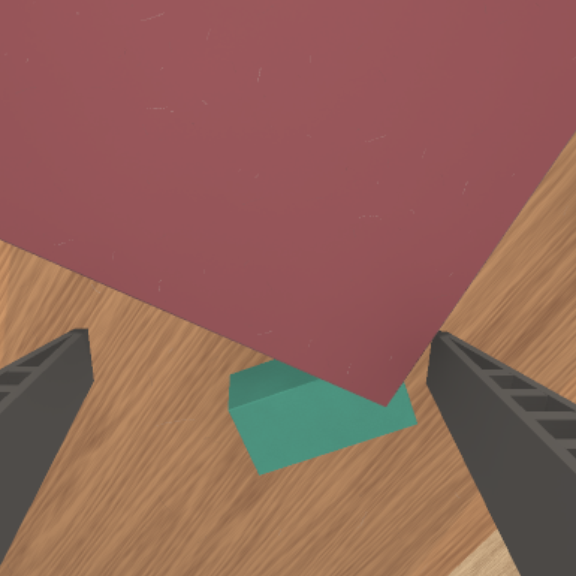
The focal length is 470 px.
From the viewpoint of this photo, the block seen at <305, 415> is twenty centimetres away.
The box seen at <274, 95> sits seven centimetres from the gripper's fingertips.
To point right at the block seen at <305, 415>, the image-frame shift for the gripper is down.
